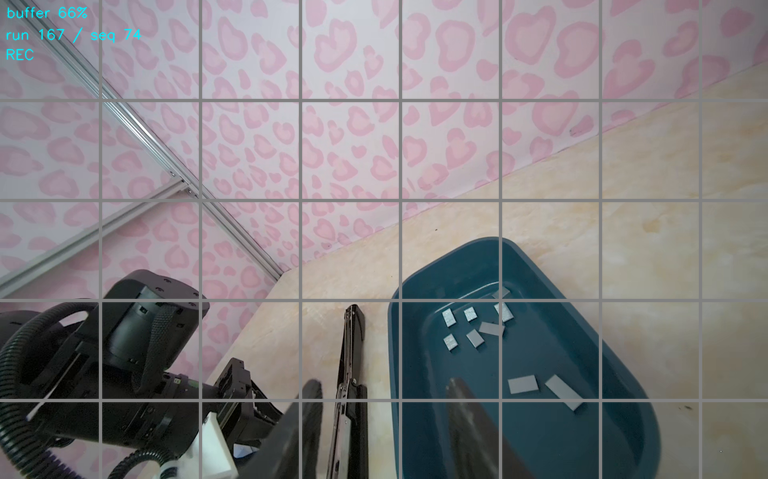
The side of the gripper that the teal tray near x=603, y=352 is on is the right.
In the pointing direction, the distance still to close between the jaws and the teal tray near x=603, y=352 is 2 inches.
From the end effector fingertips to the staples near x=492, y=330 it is 9 inches.
